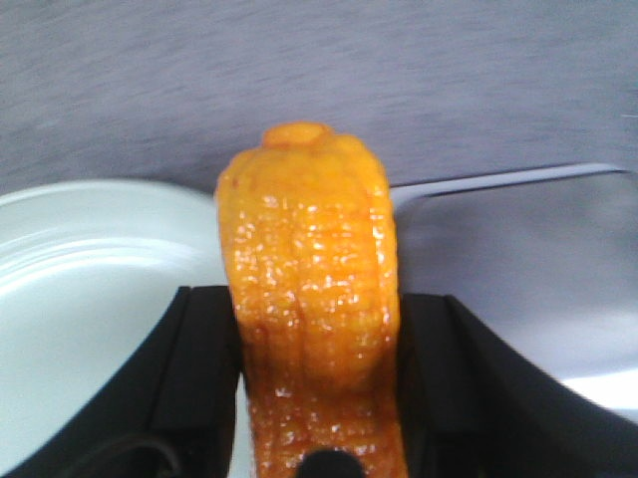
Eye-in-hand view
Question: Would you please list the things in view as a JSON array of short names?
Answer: ["orange corn", "black gripper fingers", "pale round plate or dish", "grey object with a light rim", "grey surface"]

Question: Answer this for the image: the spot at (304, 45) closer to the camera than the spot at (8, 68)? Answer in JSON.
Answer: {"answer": false}

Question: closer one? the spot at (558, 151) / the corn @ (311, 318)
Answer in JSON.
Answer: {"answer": "corn @ (311, 318)"}

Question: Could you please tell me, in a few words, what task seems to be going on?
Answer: Picking up or placing the corn.

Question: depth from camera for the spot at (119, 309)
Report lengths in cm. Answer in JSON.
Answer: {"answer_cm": 19.2}

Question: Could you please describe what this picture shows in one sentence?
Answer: An orange ear of corn, which may be a toy, is between the black fingers of a gripper, above a pale round plate or dish and a grey object with a light rim, with a grey surface behind them.

